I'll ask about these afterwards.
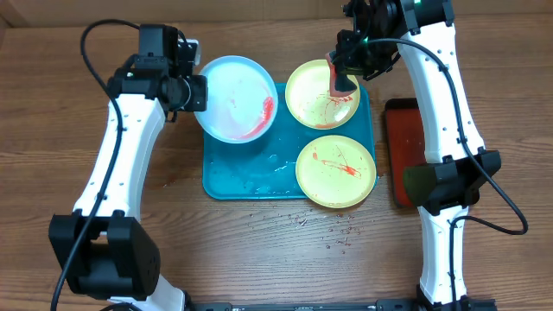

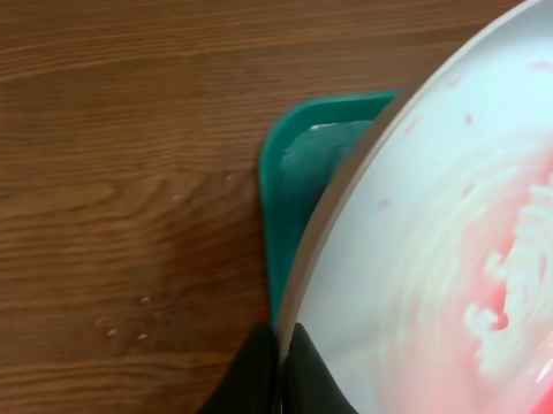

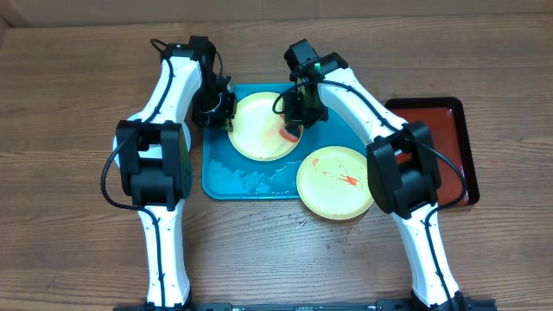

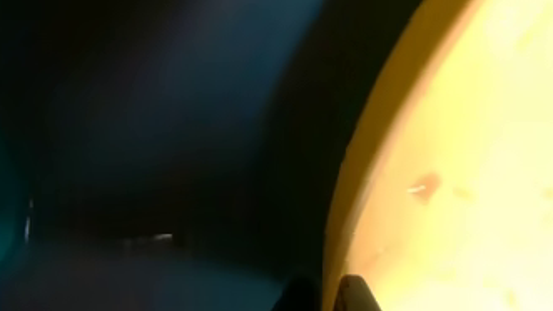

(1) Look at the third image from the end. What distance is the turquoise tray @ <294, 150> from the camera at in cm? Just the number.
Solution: 26.6
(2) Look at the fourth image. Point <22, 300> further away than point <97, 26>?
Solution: yes
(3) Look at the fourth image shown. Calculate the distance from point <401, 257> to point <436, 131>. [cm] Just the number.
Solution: 2.6
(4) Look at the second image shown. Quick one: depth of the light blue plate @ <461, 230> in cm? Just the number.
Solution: 10.9
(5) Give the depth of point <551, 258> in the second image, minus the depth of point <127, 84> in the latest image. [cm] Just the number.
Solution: 5.5
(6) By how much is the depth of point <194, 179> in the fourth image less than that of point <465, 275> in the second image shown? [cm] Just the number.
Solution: 2.9
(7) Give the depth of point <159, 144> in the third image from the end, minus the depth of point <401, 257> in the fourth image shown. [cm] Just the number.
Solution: 17.2
